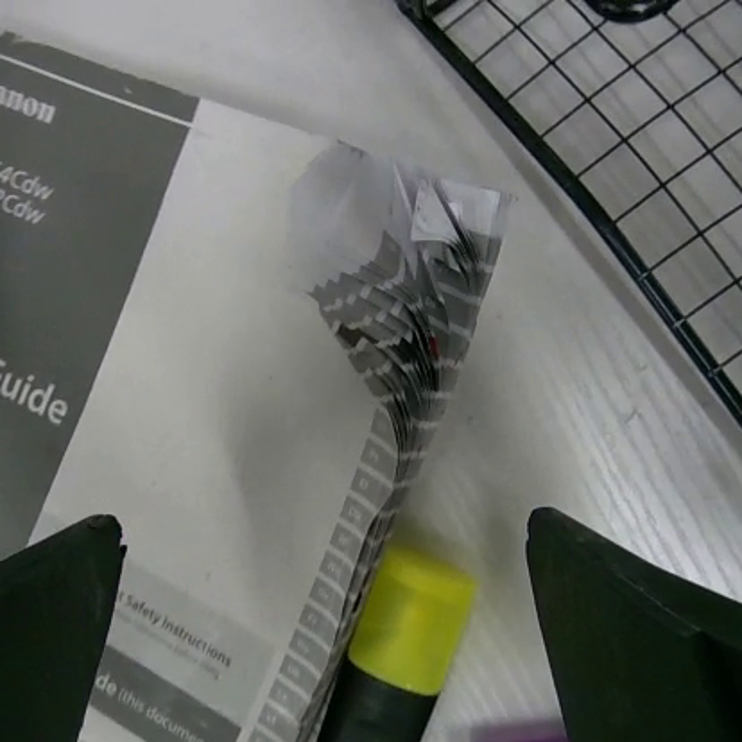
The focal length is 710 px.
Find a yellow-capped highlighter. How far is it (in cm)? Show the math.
Location: (413, 619)
Edge pixels: (333, 699), (422, 732)
Size in the image = √((422 − 333)² + (732 − 699)²) = 95 px
Actual size ≈ 2.5 cm
Depth = focal length × actual size ÷ size in the image = 710 × 2.5 ÷ 95 = 18.7 cm
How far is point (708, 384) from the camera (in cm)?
17.9
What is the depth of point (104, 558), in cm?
13.9
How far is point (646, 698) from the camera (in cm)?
9.0
